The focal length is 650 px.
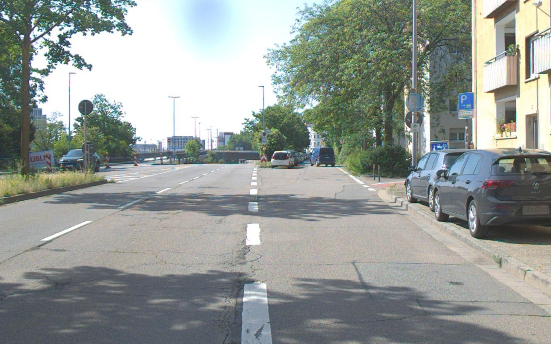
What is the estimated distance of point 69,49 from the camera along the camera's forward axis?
22940 mm

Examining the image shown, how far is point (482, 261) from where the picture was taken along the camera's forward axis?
30.7 feet

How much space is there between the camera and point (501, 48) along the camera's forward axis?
24.5 metres

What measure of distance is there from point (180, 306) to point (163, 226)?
6.67 m

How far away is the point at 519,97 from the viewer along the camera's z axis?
21.9 m

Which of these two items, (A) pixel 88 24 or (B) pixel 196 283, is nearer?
(B) pixel 196 283

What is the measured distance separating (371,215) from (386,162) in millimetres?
24059

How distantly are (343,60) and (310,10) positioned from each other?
12.7 feet

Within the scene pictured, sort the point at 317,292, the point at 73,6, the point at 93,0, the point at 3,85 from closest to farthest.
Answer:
the point at 317,292, the point at 73,6, the point at 93,0, the point at 3,85

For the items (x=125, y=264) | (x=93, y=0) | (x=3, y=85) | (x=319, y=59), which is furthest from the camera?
(x=3, y=85)

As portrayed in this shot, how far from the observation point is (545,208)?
33.8ft

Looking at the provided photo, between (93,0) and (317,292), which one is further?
(93,0)

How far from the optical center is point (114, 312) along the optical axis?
6.40 meters

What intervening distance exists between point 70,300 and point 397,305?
11.0 ft

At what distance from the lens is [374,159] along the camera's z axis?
3910 cm

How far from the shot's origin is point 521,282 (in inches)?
309

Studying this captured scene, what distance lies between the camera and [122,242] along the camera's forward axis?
11.1 meters

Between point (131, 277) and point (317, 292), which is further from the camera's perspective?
point (131, 277)

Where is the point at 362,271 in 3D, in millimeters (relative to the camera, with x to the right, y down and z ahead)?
(1126, 1229, 8388)

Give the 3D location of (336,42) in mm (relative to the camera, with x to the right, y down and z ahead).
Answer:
(3835, -7789, 40744)

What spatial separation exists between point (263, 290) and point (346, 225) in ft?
21.0

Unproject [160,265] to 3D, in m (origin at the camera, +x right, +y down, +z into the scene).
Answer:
(-1.51, 1.18, 8.79)

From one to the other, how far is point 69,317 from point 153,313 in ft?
2.48
